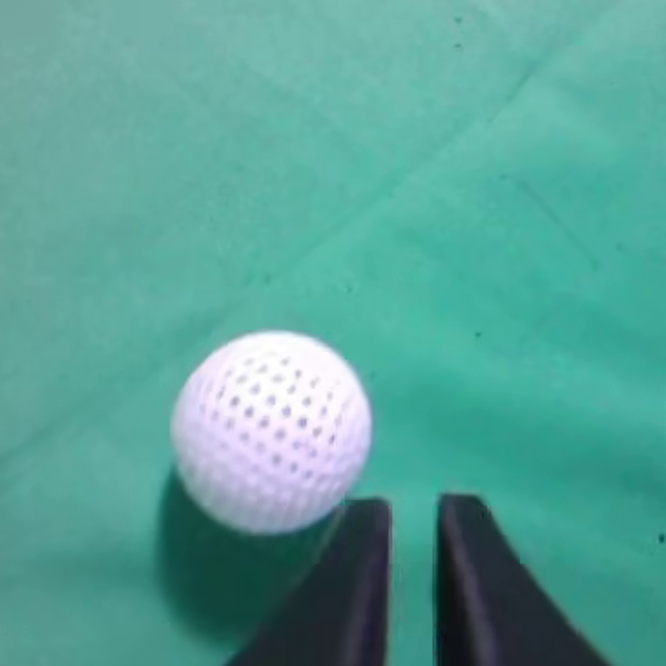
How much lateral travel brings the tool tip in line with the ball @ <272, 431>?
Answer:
left: 1.0 in
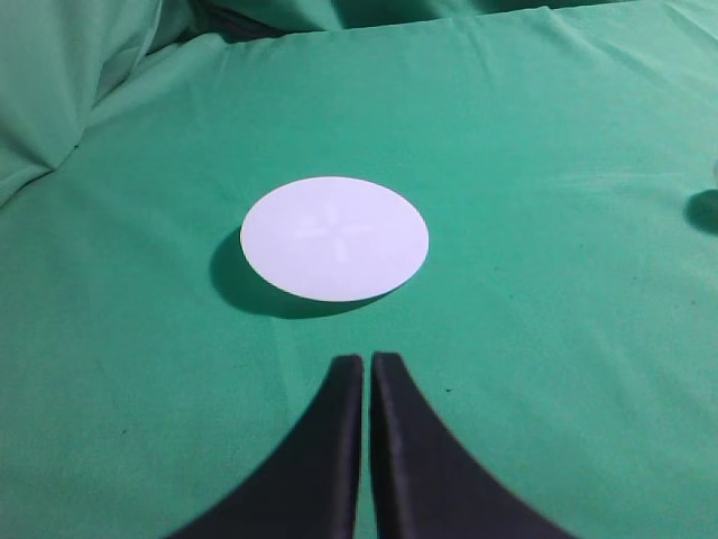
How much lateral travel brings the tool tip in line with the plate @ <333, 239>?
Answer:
left: 0.8 in
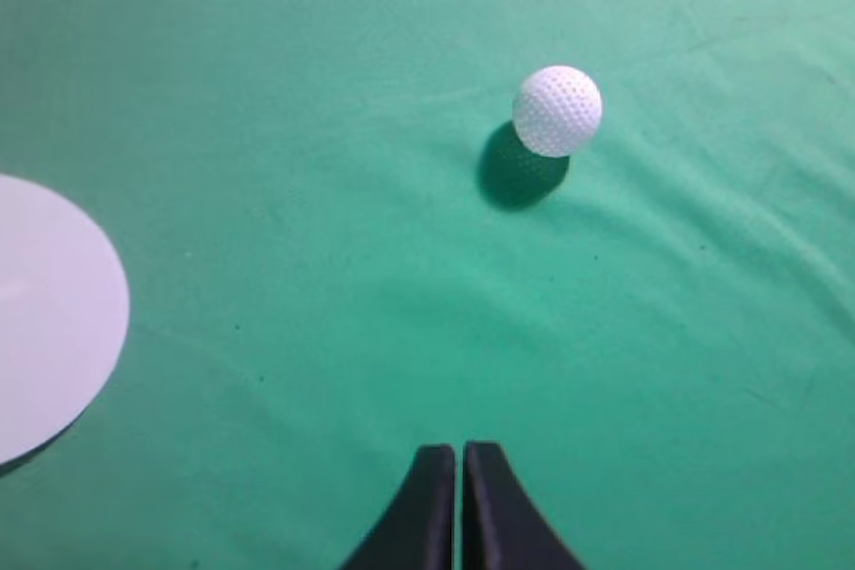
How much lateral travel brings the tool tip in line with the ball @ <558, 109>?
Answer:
right: 1.7 in
